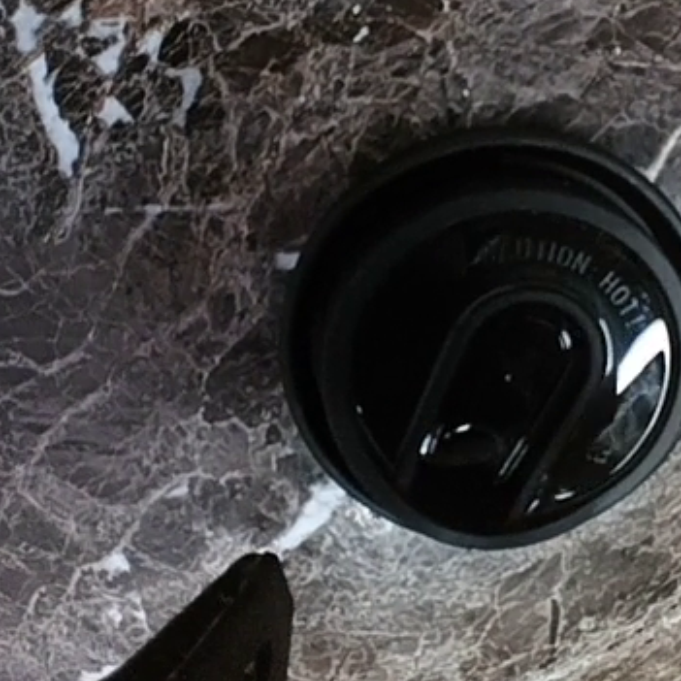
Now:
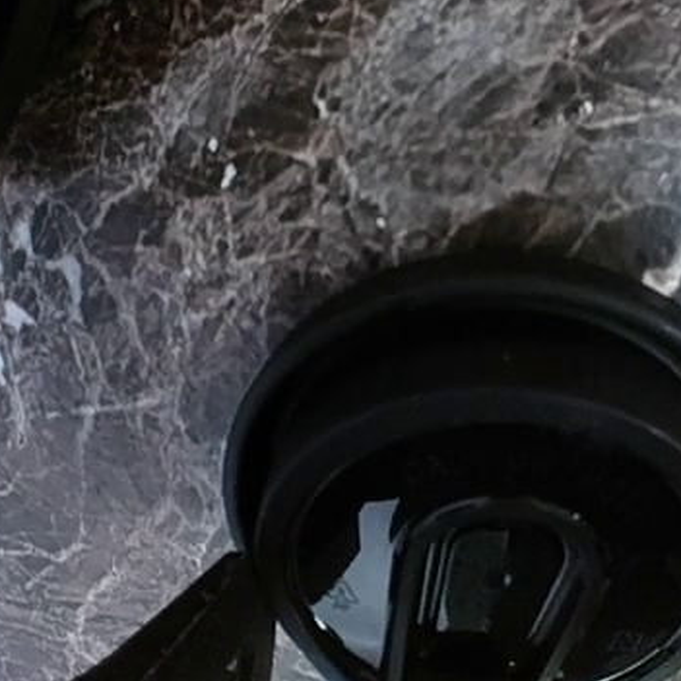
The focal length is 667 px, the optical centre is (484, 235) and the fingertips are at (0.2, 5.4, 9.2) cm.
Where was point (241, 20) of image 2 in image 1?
out of view
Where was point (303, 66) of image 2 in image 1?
out of view
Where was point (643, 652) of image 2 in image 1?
[602, 465]
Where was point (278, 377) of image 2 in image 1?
[368, 191]
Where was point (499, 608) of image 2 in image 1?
[500, 408]
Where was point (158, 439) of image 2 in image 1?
[215, 243]
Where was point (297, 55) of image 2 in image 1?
out of view
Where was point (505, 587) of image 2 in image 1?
[506, 386]
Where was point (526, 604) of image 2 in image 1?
[531, 398]
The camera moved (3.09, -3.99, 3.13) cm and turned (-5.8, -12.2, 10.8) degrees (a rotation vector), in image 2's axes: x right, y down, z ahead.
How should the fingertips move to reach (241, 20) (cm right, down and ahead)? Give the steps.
In image 1: out of view, so can't triangulate
Depth by eye: about 8.4 cm
Right of the camera: about -3.3 cm
Down from the camera: about -2.9 cm
From the fingertips = (right, down, depth) - fingertips = (-3.3, -2.9, 8.4) - (0.2, 5.4, 9.2) = (-3.5, -8.3, -0.8) cm
Between the fingers? no
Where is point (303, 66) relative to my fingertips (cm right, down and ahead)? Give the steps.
In image 1: out of view, so can't triangulate
Depth by eye: about 8.6 cm
Right of the camera: about -2.4 cm
Down from the camera: about -2.3 cm
From the fingertips = (right, down, depth) - fingertips = (-2.4, -2.3, 8.6) - (0.2, 5.4, 9.2) = (-2.6, -7.7, -0.6) cm
Between the fingers? no
